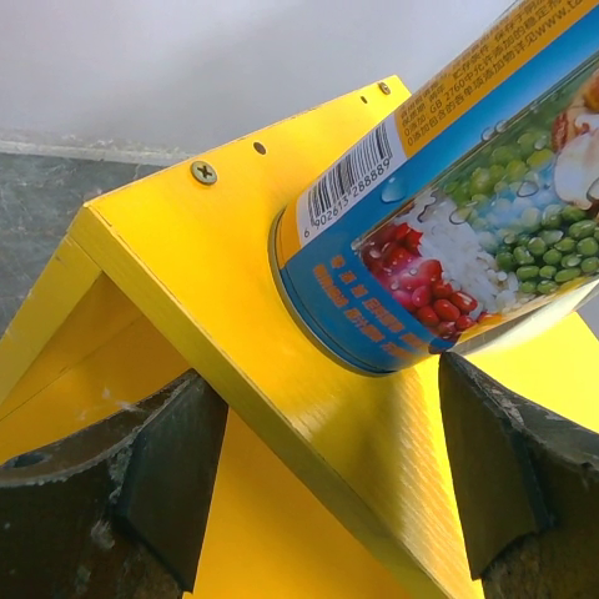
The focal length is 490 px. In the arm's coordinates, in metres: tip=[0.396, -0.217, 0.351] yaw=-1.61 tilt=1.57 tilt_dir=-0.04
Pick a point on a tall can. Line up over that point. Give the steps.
Tall can: at (565, 149)
Spot straight below the gripper: (331, 361)
Error right in the picture ≈ -0.013 m, ignoring height (the point only appears right of the landing spot because of the viewpoint)
Error up in the picture ≈ 0.000 m
Picture right, in the arm's axes = (cos(yaw), sin(yaw)) = (cos(-1.61), sin(-1.61)) = (-0.039, -0.999)
Picture up, in the arm's axes = (-sin(yaw), cos(yaw)) = (0.999, -0.039)
Move = error right · picture right + error up · picture up = -0.013 · (-0.039, -0.999) + 0.000 · (0.999, -0.039) = (0.001, 0.013) m
Goal = tip + move = (0.396, -0.217) + (0.001, 0.013) = (0.397, -0.204) m
Length of the move = √(0.001² + 0.013²) = 0.013 m
Lined up to begin with (within 0.02 m)? 0.013 < 0.02, so yes
